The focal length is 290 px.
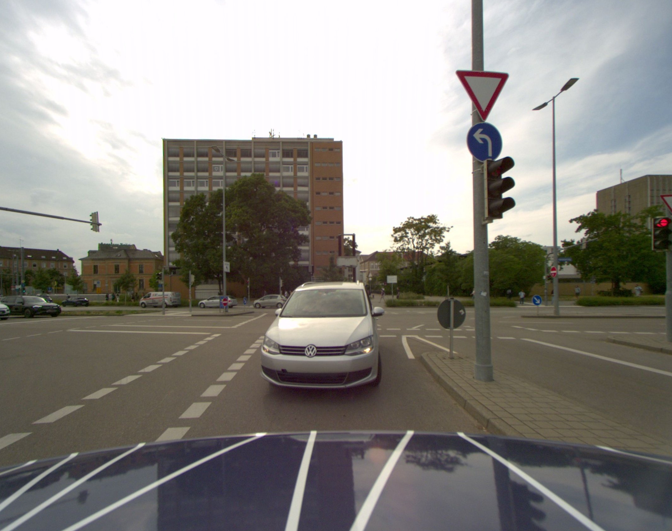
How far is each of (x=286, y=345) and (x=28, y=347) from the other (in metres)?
10.3

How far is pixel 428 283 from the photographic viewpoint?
54247 mm

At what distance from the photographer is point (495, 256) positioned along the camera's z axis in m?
35.8

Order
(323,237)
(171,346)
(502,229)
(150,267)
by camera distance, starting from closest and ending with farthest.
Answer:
(502,229)
(171,346)
(323,237)
(150,267)

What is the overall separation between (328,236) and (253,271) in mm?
32992

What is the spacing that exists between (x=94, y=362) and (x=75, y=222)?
40.1 ft

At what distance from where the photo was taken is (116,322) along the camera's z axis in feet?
50.2

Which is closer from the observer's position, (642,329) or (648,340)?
(648,340)

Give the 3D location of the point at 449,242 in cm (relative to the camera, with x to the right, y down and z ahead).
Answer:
(1145, -228, 3072)

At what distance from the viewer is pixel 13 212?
1184 cm

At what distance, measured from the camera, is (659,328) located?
1241 centimetres

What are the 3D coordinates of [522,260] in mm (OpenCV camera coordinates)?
(23391, -468, 38464)

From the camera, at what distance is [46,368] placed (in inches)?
233

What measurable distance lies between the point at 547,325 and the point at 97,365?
16521 mm

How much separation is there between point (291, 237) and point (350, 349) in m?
42.4

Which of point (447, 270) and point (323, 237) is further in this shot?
point (323, 237)

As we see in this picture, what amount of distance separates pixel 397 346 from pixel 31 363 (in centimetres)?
957

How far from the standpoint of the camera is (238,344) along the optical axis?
27.8 ft

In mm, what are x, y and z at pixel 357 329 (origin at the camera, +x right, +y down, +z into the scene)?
(324, 1016, 4522)

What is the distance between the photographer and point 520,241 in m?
37.0

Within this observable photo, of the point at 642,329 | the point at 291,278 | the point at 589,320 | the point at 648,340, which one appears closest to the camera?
the point at 648,340

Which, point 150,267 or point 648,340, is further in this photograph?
point 150,267

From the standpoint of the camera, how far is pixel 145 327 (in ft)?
42.9
